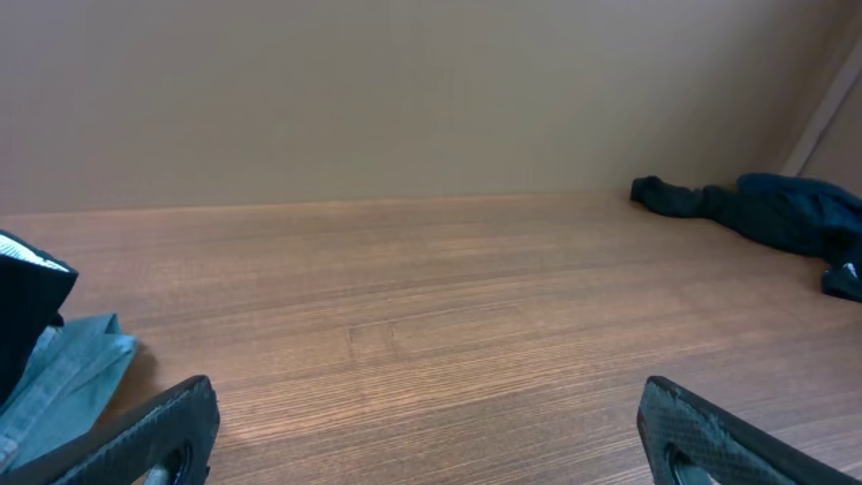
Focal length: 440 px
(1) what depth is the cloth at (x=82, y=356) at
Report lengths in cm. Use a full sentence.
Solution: From the viewpoint of this photo, the cloth at (x=82, y=356) is 27.7 cm away.
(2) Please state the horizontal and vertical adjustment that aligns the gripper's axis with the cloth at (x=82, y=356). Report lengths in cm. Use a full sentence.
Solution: The in-plane displacement from the gripper axis to the cloth at (x=82, y=356) amounts to 22.3 cm to the left and 11.5 cm down.
